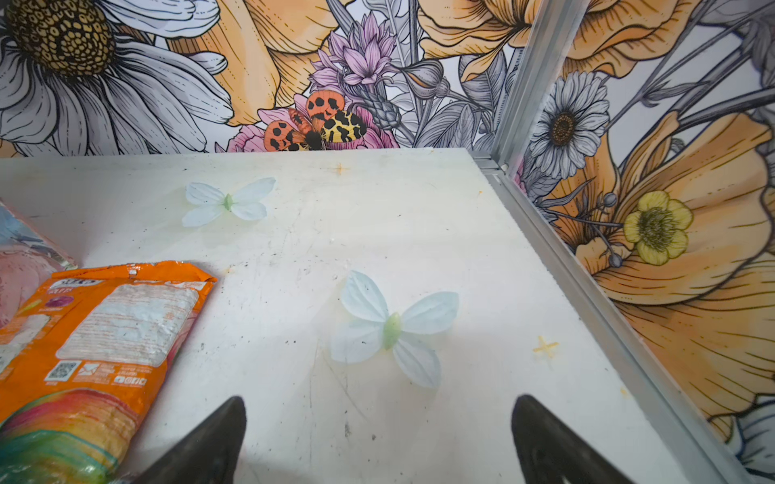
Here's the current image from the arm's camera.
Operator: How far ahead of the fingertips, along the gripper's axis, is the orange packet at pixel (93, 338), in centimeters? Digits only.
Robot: 6.9
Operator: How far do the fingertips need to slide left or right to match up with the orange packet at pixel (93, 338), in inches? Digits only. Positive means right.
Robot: -7.4
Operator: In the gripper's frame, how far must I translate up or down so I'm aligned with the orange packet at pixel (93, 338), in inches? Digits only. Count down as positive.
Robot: 1.4
